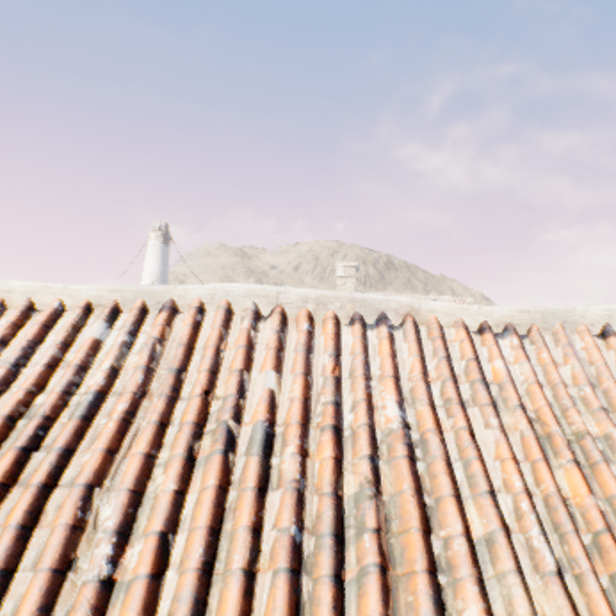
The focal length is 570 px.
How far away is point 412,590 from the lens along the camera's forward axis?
237cm

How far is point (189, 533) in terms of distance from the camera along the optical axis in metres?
2.63

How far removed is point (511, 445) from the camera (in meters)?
3.08

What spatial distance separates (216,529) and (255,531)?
177 mm

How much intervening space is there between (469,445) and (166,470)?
61.9 inches

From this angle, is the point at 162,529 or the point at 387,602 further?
the point at 162,529

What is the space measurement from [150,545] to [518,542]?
5.47 feet

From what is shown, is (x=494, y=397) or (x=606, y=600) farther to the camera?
(x=494, y=397)

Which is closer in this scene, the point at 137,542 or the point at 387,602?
the point at 387,602

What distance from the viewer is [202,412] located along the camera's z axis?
3.25 metres

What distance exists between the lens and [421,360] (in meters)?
3.64

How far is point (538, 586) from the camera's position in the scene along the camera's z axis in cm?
240

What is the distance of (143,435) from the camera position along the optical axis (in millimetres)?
3092

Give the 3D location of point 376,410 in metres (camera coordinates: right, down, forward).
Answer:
(0.42, 0.61, 3.31)

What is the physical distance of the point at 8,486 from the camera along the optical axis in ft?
9.32

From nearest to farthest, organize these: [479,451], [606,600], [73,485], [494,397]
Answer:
[606,600] < [73,485] < [479,451] < [494,397]

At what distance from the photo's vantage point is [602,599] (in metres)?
2.29

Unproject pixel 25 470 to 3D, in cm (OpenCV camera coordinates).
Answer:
(-135, 80, 295)

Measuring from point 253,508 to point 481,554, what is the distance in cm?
108

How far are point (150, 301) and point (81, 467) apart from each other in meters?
1.43

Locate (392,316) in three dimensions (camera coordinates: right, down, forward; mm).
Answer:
(627, 68, 4064)

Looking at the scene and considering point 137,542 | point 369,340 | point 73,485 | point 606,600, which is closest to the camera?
point 606,600

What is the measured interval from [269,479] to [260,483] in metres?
0.08
